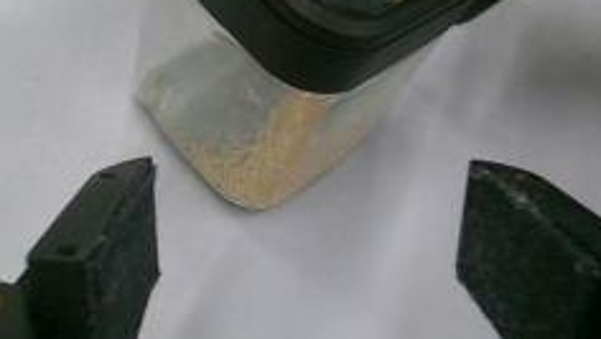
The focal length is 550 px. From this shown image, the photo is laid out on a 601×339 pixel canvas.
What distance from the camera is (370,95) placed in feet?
0.53

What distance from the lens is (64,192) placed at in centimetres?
17.0

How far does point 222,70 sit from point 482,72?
0.15m

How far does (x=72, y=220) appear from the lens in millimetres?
79

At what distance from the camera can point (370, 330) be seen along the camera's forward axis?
0.18m

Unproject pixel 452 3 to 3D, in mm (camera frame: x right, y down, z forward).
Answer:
(38, -42, 144)

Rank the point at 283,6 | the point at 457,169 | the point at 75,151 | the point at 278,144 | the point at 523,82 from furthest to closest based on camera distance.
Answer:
the point at 523,82 > the point at 457,169 > the point at 75,151 > the point at 278,144 > the point at 283,6

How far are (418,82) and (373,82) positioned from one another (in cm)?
10.4

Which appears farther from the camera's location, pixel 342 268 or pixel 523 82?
pixel 523 82

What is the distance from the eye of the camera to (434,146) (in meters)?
0.23

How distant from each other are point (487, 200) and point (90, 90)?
0.484 feet

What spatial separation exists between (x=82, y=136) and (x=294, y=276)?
8.5cm

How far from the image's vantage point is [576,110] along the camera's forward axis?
0.27 metres

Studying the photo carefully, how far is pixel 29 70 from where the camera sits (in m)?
0.19

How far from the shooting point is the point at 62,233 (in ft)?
0.24

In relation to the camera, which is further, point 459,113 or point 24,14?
point 459,113

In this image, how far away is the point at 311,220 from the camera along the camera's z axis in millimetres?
195

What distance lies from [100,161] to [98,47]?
0.164ft

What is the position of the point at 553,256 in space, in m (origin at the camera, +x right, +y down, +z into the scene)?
(0.035, 0.012, 0.078)

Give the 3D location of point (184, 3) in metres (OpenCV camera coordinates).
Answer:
(-0.032, -0.045, 0.151)

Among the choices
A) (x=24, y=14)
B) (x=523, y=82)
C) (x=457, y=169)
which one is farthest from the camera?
(x=523, y=82)

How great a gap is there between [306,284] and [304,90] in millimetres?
73

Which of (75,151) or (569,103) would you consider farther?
(569,103)
